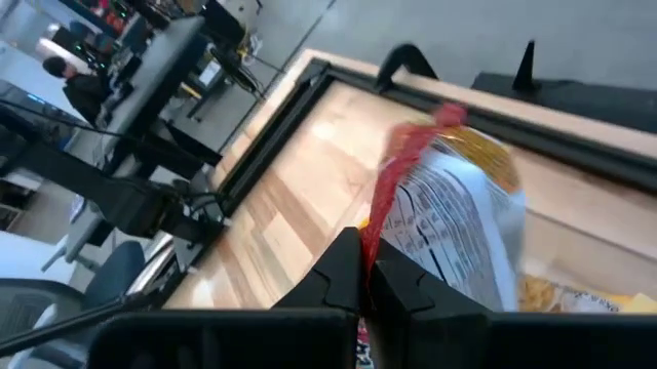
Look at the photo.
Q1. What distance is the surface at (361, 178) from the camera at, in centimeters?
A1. About 43 centimeters.

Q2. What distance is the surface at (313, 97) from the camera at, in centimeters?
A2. About 59 centimeters.

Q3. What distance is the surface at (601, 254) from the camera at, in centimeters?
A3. About 24 centimeters.

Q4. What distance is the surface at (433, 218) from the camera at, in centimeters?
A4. About 11 centimeters.

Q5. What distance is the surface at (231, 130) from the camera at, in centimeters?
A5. About 288 centimeters.

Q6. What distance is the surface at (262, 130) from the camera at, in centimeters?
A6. About 64 centimeters.

